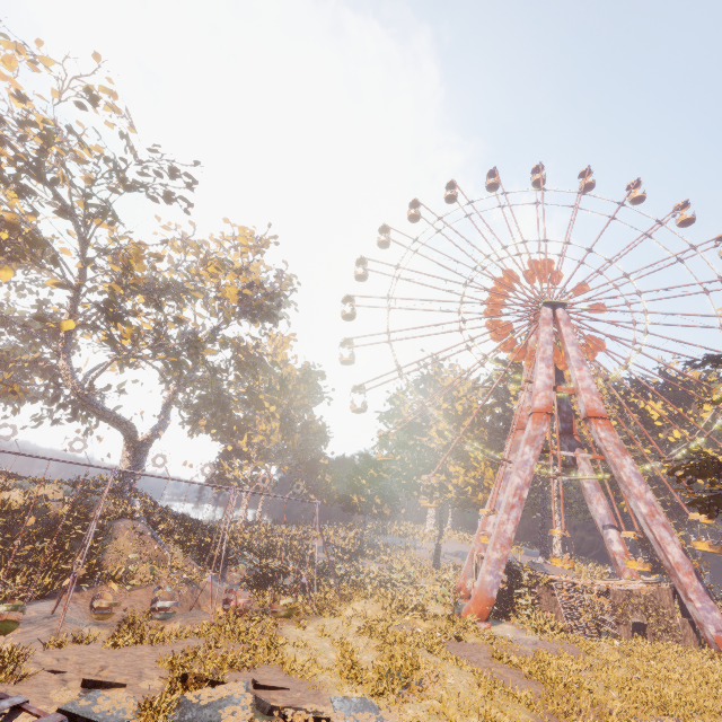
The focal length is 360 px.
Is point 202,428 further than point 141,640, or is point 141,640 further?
point 202,428

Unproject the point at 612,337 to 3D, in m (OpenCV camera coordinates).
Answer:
(24.03, -2.21, 34.56)

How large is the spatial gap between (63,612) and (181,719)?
27.8ft

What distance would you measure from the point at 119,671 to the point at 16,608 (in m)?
4.73

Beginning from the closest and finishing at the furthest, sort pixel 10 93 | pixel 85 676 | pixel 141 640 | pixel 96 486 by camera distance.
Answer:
pixel 85 676 < pixel 141 640 < pixel 10 93 < pixel 96 486

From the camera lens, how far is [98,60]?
1825 centimetres

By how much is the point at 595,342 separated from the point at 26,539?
4403 cm

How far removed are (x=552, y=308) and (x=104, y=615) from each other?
3935 cm

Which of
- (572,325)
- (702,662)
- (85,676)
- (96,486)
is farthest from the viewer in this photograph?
(572,325)

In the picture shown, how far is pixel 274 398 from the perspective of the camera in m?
33.8

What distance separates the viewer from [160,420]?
33.3 m

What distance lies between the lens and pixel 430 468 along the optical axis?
3825cm

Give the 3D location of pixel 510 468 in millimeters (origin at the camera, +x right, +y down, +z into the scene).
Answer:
(13677, 9858, 33031)

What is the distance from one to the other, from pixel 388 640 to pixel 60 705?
11.9 m

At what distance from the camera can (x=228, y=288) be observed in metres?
37.3

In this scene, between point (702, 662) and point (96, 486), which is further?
point (96, 486)

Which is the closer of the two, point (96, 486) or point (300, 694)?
point (300, 694)

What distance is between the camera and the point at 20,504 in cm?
1948

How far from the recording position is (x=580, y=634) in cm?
2311

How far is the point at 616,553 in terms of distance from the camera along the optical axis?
3103cm

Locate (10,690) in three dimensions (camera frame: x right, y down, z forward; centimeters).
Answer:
(-950, 895, 979)

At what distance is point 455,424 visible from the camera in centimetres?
4288

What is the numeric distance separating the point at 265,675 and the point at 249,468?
154 ft
